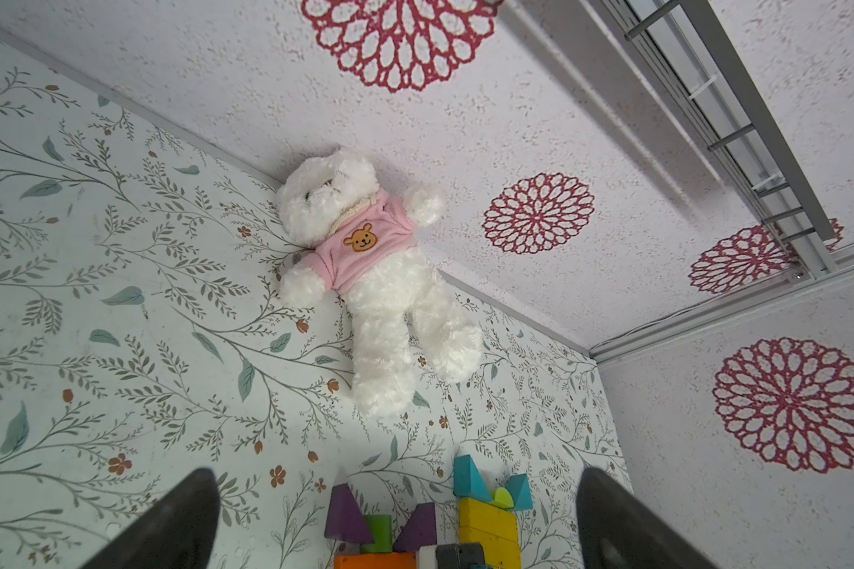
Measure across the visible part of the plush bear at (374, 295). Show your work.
Physical size ≈ 29.1 cm
Endpoints: (335, 153), (406, 406)
Size in the image = √((406 − 335)² + (406 − 153)²) = 263 px
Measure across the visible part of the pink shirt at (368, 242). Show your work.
Physical size ≈ 12.4 cm
Endpoints: (325, 282), (404, 211)
Size in the image = √((404 − 325)² + (282 − 211)²) = 106 px
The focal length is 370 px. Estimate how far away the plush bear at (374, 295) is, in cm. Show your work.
Distance = focal length × physical size ÷ size in the image = 370 × 29.1 ÷ 263 = 40.9 cm
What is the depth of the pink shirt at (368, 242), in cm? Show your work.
Distance = focal length × physical size ÷ size in the image = 370 × 12.4 ÷ 106 = 43.3 cm
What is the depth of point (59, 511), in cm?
25.7
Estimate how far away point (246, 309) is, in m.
0.405
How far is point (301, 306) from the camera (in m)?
0.428
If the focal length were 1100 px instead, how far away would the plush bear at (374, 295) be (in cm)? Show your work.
Distance = focal length × physical size ÷ size in the image = 1100 × 29.1 ÷ 263 = 121.7 cm
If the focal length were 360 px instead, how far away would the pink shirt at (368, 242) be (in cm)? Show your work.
Distance = focal length × physical size ÷ size in the image = 360 × 12.4 ÷ 106 = 42.1 cm
